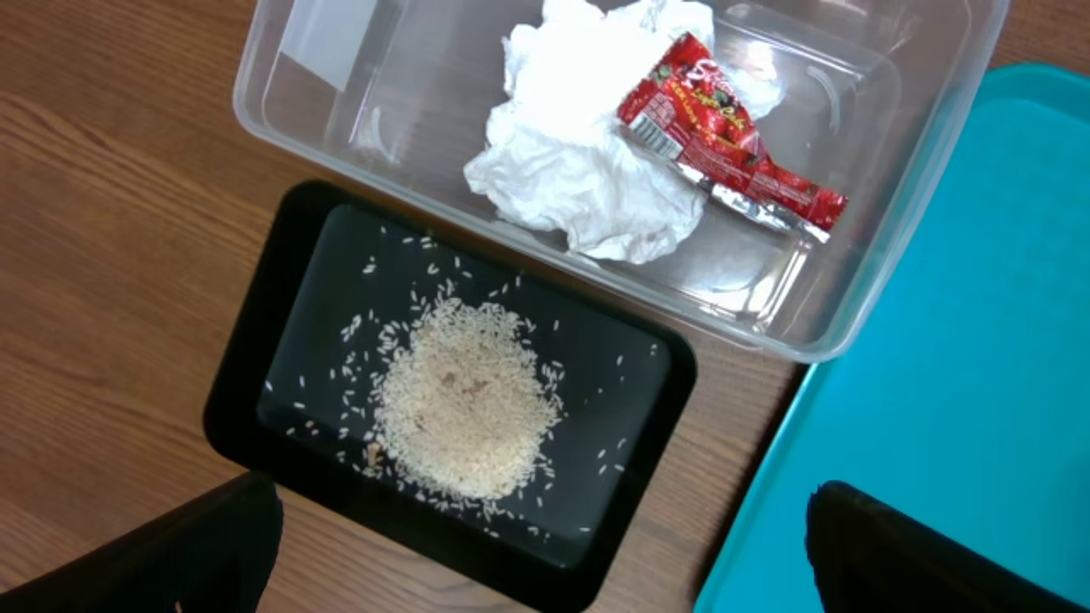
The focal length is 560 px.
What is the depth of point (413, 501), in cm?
37.8
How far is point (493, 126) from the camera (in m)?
0.332
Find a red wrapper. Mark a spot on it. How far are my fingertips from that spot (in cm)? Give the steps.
Where the fingertips would meet: at (541, 504), depth ≈ 9.5 cm
Red wrapper: at (683, 113), depth ≈ 31.3 cm
Ahead = object depth - fingertip depth = 31.3 - 9.5 = 21.8 cm
Right of the fingertips ≈ 7.8 cm
Down from the fingertips ≈ -14.5 cm
Total distance = √(ahead² + right² + down²) = √(21.8² + 7.8² + (-14.5)²) = 27.3 cm
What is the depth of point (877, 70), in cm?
32.5
